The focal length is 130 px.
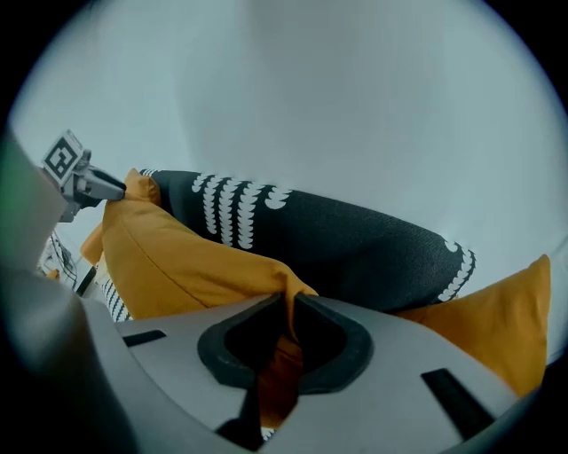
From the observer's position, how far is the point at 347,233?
23.7 centimetres

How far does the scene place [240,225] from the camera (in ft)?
1.049

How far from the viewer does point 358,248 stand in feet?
0.771

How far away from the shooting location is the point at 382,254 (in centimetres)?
22.1

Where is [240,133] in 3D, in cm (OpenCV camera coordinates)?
(-10.0, -20.4, 24.6)

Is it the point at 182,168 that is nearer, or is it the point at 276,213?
the point at 276,213

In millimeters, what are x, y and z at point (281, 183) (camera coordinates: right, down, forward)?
(-10, -96, 284)

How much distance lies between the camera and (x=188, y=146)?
1.064 feet

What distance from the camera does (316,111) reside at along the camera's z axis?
0.565 ft

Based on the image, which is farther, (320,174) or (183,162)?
(183,162)

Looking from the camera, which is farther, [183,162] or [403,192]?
[183,162]

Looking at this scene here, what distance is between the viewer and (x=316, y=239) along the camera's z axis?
0.259 metres

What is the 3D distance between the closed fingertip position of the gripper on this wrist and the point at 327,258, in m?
0.183

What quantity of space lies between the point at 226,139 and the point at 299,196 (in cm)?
22.0

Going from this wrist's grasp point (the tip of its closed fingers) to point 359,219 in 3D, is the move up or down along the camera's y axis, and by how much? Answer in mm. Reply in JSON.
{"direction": "up", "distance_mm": 68}

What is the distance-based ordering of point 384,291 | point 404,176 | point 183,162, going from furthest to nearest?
point 183,162, point 384,291, point 404,176

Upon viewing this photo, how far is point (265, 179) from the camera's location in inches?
11.58

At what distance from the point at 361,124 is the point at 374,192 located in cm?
12.0

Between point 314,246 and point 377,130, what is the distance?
0.230m

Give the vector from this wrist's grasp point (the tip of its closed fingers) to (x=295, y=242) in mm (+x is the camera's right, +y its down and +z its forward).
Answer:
(25, -22, 173)

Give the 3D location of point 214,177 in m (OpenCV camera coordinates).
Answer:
(-0.203, -0.141, 0.339)

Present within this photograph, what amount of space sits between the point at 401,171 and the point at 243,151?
315 millimetres

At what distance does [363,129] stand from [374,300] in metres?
0.347

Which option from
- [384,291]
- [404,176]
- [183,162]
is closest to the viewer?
[404,176]

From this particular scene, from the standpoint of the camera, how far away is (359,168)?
0.203 metres

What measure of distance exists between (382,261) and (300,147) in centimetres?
26.6

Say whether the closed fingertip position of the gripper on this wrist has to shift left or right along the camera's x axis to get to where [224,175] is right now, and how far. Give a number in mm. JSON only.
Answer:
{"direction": "left", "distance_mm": 161}
